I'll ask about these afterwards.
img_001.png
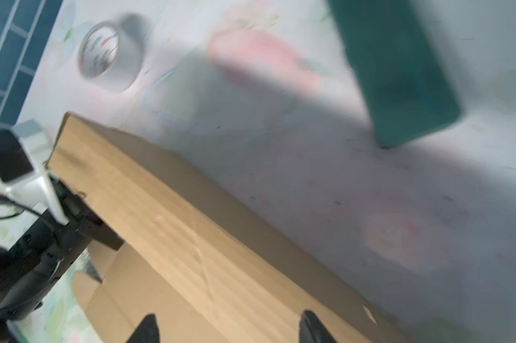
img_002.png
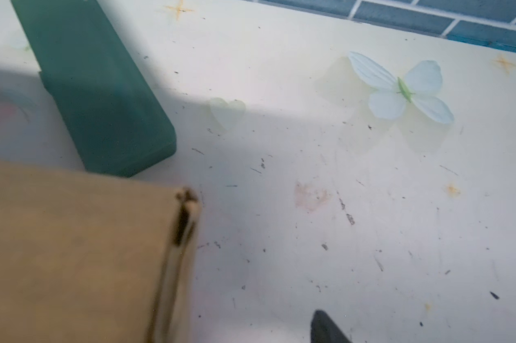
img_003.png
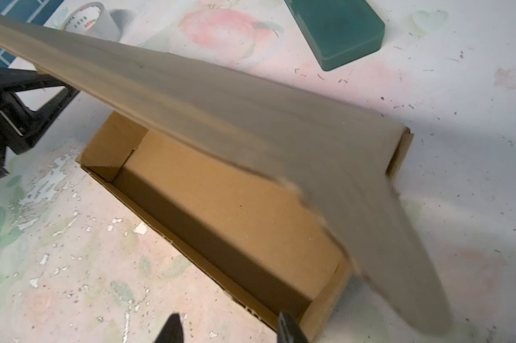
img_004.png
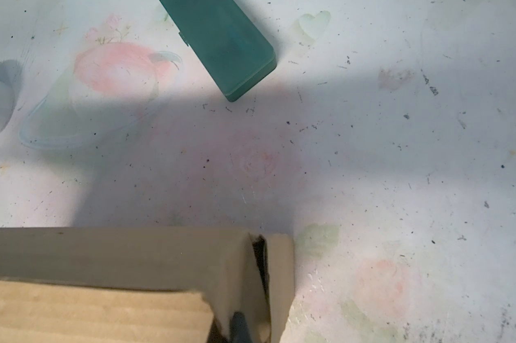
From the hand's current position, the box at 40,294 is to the left.
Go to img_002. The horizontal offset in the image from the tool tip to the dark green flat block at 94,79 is 0.10 metres left.
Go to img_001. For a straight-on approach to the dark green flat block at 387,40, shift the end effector 0.16 metres right and 0.07 metres up.
